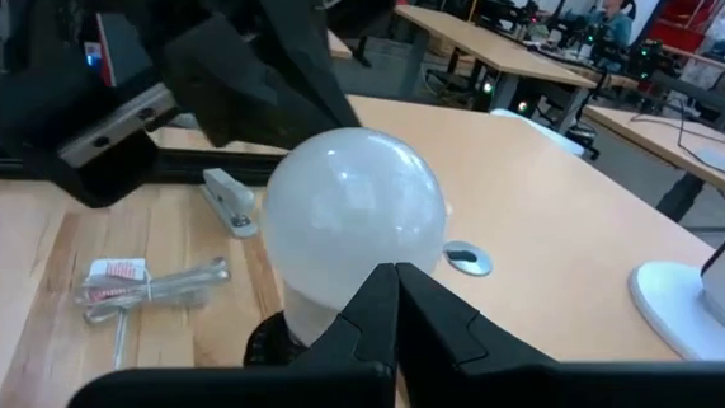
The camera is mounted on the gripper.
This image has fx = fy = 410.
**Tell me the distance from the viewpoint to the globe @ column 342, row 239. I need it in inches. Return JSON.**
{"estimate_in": 5.1}

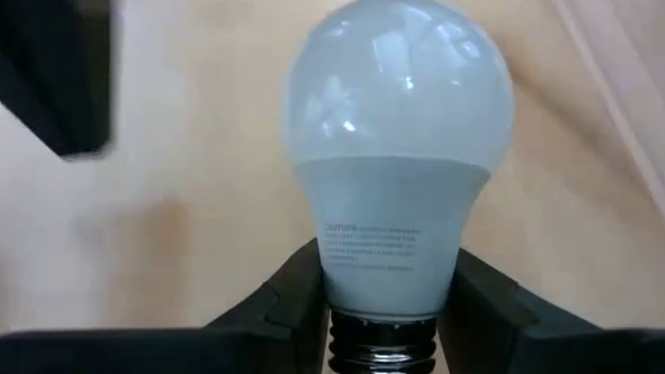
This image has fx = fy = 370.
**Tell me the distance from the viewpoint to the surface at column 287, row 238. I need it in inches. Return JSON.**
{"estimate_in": 5.7}

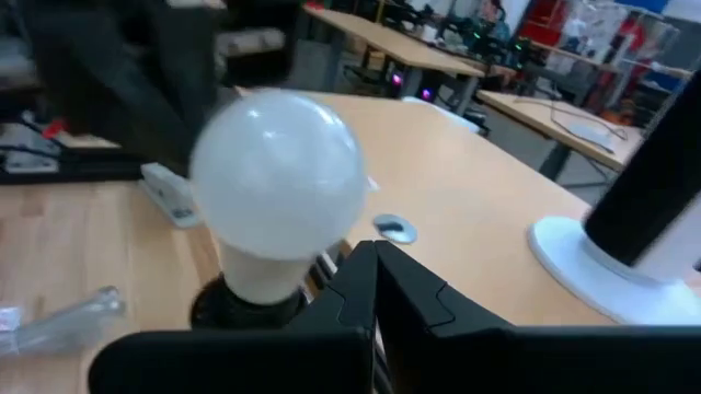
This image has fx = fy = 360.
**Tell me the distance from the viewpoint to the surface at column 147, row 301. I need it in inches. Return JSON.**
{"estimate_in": 14.5}

